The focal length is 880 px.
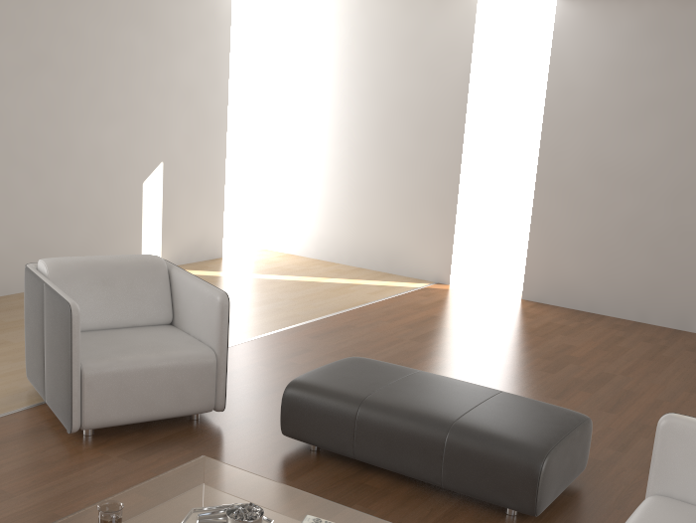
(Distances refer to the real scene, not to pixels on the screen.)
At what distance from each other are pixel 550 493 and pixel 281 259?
5.45m

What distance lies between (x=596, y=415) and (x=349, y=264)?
4.07 meters

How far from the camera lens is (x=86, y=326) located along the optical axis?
4470 mm

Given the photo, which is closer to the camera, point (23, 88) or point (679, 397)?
point (679, 397)

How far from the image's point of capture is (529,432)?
3581 millimetres

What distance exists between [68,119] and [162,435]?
3450 mm

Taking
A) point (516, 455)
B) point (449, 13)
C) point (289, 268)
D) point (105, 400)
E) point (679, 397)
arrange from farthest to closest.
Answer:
point (289, 268)
point (449, 13)
point (679, 397)
point (105, 400)
point (516, 455)

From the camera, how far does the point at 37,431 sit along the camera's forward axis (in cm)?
411

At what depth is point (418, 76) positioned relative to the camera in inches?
313

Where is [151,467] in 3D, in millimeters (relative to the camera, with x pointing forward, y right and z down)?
(3800, -852, 894)

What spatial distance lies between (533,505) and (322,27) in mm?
6008

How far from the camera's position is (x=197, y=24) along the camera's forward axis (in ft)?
25.5

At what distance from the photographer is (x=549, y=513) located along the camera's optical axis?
11.9 feet

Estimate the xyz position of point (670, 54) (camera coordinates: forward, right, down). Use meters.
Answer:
(6.75, 2.47, -1.58)

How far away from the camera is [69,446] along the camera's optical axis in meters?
3.96

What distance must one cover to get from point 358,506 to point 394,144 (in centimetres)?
506

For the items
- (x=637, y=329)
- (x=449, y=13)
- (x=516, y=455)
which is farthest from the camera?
(x=449, y=13)

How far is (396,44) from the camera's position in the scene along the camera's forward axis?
8.03 meters

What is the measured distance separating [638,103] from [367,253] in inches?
112

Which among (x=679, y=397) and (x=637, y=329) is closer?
(x=679, y=397)

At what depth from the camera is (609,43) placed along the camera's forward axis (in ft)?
22.9

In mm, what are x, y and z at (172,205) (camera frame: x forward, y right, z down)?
(7849, -1551, -492)
